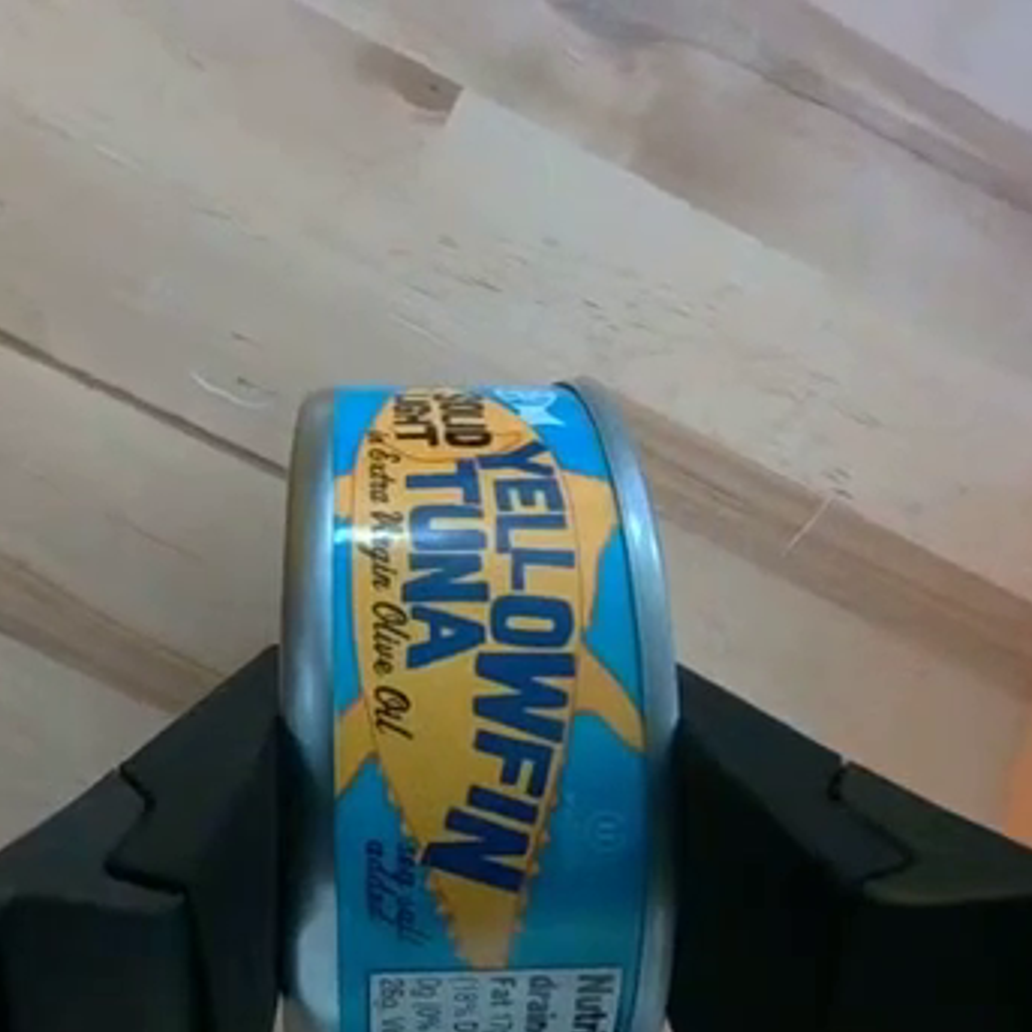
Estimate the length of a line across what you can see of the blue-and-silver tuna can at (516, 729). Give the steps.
Physical size ≈ 3.2 cm
Edges: (290, 729), (672, 729)
Apparent size = 672 - 290 = 382 px
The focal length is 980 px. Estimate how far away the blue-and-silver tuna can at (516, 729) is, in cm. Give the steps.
Depth = focal length · physical size / apparent size = 980 · 3.2 / 382 = 8.2 cm
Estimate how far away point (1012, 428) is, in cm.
19.6
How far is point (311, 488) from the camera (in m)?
0.092
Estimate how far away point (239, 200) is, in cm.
17.9
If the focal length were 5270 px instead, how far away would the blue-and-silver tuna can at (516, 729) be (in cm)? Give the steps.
Depth = focal length · physical size / apparent size = 5270 · 3.2 / 382 = 44.1 cm
